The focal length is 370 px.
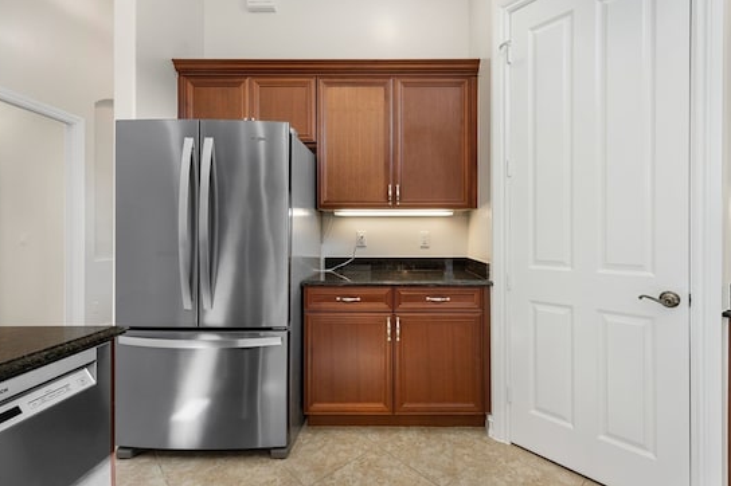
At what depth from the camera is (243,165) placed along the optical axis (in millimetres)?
2007

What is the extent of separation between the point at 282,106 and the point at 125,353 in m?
1.81

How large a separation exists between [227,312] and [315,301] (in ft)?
1.72

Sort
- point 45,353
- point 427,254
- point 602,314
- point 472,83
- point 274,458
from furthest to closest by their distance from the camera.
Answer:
point 427,254
point 472,83
point 274,458
point 602,314
point 45,353

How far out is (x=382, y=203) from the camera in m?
2.64

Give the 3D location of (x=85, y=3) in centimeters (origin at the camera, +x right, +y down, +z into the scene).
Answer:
(-242, -209, 335)

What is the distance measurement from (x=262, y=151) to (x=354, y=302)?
105 cm

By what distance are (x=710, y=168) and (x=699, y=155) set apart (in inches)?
2.7

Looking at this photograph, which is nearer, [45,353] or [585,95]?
[45,353]

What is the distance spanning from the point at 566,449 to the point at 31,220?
14.1 feet

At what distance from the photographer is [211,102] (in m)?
2.71

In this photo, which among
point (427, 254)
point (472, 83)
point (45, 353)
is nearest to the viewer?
point (45, 353)

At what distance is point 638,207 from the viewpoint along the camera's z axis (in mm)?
1615

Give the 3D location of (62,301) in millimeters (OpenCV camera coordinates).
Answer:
(-2626, 507, 3414)

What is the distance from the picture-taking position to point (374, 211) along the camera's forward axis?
2.84 meters

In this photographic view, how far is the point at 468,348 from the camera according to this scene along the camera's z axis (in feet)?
7.45

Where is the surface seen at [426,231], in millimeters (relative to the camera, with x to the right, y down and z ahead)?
(510, -94, 2989)

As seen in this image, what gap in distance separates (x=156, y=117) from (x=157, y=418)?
5.94 ft

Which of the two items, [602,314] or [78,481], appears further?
[602,314]

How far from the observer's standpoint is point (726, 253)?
1420 millimetres

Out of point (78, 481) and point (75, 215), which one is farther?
point (75, 215)

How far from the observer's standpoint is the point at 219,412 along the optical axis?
205 cm

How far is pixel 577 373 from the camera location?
72.2 inches
